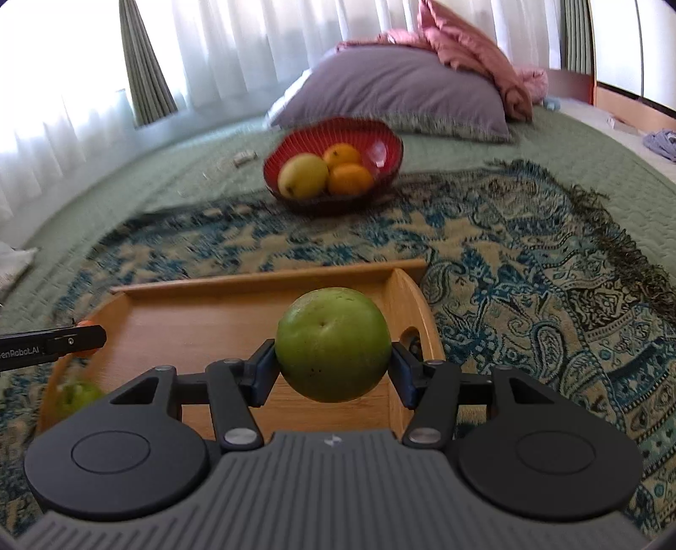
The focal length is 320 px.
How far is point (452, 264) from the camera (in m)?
0.306
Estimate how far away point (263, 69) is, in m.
1.309
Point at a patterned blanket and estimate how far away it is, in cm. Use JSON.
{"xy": [527, 270], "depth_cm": 27.4}
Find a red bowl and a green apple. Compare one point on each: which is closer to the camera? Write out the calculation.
Red bowl: at (380, 143), depth ≈ 47.1 cm
Green apple: at (332, 345), depth ≈ 11.2 cm
Comparison: 11.2 < 47.1
Answer: green apple
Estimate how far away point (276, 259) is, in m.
0.367
